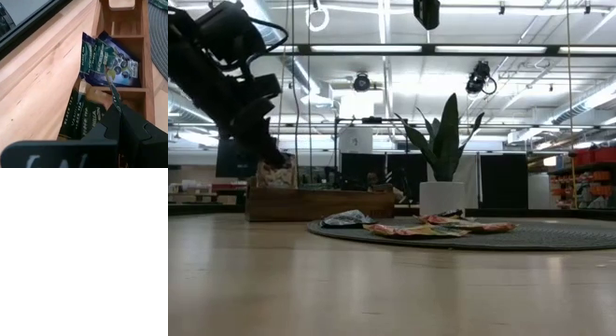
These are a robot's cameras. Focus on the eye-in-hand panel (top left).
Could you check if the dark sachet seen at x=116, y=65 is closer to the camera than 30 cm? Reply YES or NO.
YES
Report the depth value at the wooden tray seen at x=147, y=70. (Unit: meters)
0.16 m
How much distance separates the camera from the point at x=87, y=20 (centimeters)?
30 cm
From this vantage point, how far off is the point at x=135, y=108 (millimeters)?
173 mm
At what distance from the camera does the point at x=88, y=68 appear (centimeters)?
17 cm
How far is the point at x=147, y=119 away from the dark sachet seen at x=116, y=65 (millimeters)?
76 mm
